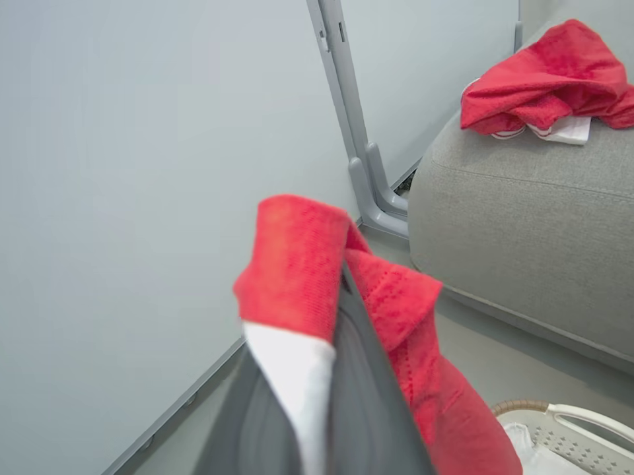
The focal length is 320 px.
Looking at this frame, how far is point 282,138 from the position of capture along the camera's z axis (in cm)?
61.7

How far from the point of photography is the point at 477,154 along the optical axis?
1.466 feet

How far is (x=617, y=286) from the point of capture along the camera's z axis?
0.361 metres

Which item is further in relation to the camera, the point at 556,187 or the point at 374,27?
the point at 374,27

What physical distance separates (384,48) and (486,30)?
1.603 ft

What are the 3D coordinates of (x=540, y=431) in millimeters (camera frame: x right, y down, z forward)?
(264, 229, 369)

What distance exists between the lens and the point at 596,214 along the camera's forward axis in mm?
349

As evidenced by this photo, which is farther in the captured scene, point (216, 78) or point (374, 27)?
point (374, 27)

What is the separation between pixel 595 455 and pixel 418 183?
1.359 ft

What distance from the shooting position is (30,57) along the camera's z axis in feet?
1.124

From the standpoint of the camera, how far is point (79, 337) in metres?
0.464

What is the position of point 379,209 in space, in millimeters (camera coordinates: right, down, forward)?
(154, -69, 812)

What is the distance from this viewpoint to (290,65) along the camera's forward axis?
23.23 inches

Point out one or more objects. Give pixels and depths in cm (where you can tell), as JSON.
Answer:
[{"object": "red garment", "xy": [294, 264]}, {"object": "grey post", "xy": [345, 99], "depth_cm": 70.5}, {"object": "floor", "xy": [475, 343], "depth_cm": 56.0}, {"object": "seat", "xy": [576, 217], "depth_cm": 36.3}, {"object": "basket", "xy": [601, 422], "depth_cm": 32.3}]

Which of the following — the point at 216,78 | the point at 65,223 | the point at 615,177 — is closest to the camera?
the point at 615,177

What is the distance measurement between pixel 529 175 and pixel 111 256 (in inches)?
22.54

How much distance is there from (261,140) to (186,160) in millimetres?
143

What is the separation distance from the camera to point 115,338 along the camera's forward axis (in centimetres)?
50.1
